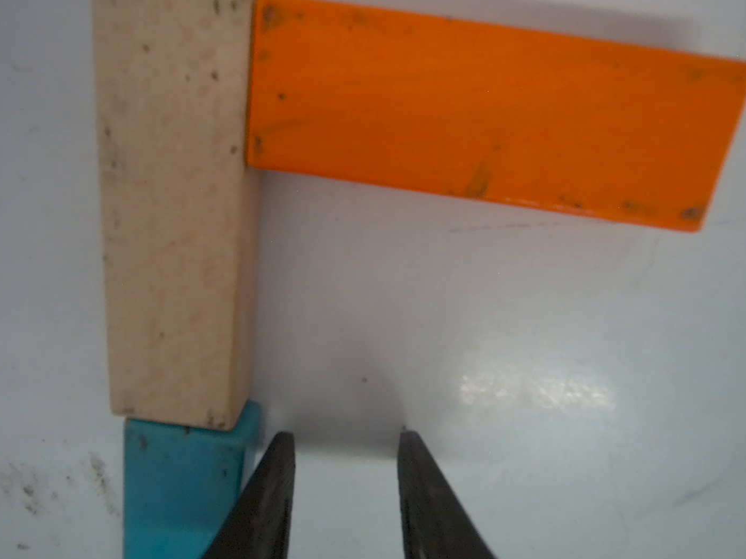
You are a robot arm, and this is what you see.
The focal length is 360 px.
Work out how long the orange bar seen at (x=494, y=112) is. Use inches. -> Estimated 3.5 inches.
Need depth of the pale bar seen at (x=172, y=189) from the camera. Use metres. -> Its depth is about 0.071 metres.
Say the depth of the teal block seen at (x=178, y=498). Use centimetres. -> Looks like 8.8 centimetres.
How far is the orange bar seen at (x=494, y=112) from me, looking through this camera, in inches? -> I'd estimate 2.6 inches.
